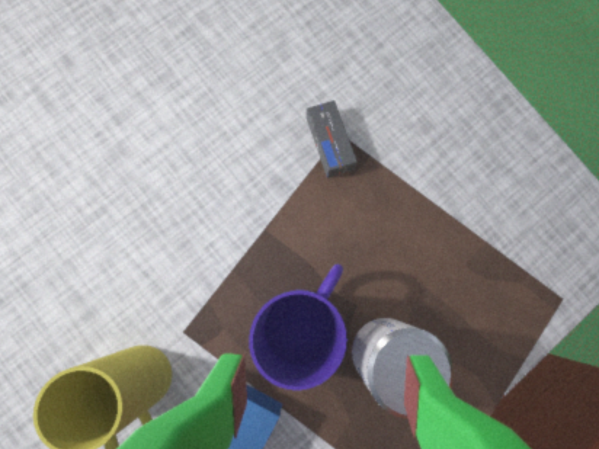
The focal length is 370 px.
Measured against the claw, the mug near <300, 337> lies left.
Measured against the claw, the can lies right.
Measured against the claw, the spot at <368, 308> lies right.
